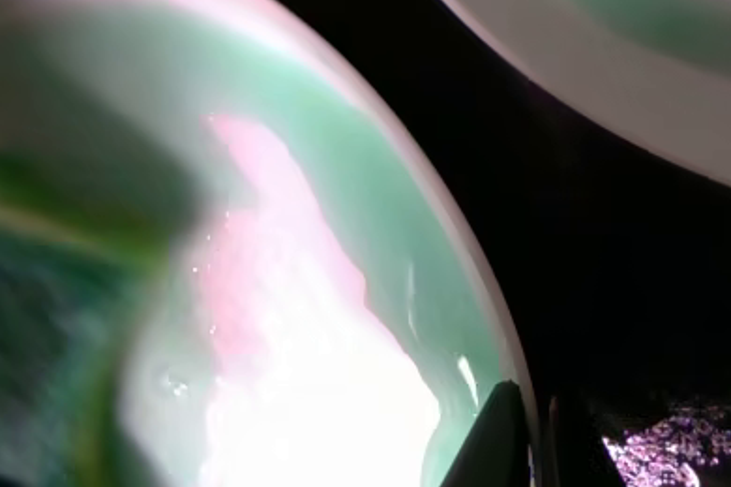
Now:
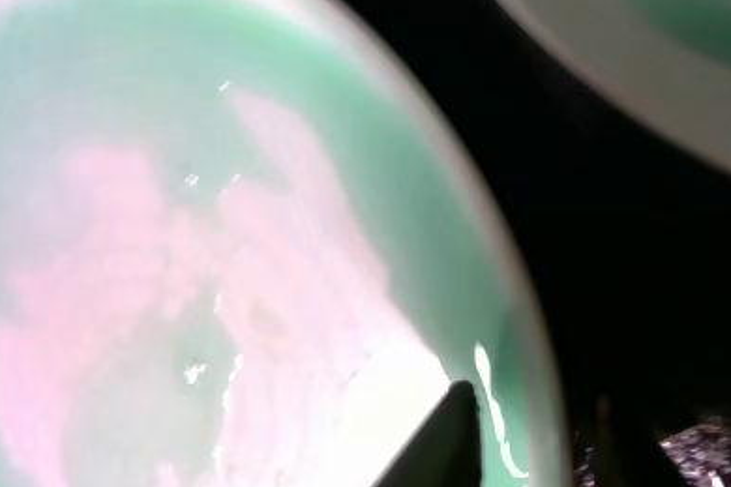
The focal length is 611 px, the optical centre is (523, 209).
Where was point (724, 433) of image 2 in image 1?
[696, 424]
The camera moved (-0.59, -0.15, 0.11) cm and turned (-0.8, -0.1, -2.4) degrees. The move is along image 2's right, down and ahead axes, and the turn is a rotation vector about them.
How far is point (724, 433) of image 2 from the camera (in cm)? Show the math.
In image 1: (696, 424)
Lens distortion: small
With the camera's turn undone = (696, 424) rotated by (0.8, 0.1, 2.4) degrees = (687, 422)
Shift in x = 687 - 724 = -37 px
Pixels from centre = 687 - 523 = 164 px
Depth = (focal length · move right - pixels from centre · move ahead) / shift = (611 · (-0.59) - 164 · 0.11) / (-37) = (-360.49 - 18.04) / (-37) = -378.53 / (-37) = 10.2 cm
